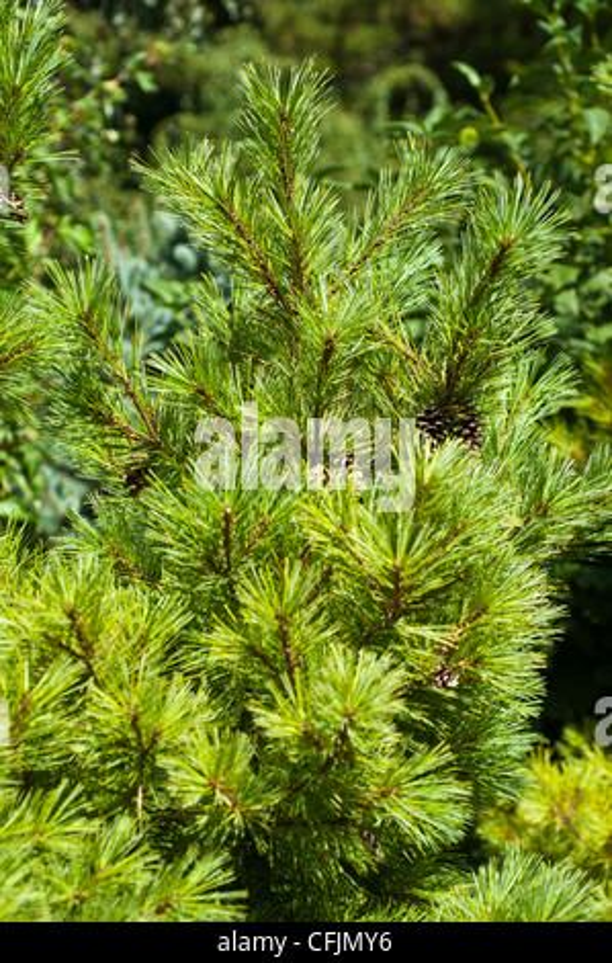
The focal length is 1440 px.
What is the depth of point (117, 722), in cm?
105.9
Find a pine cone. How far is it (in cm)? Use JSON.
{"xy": [451, 425], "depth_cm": 122.7}
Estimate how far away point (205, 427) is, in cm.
121.3
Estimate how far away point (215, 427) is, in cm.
120.7
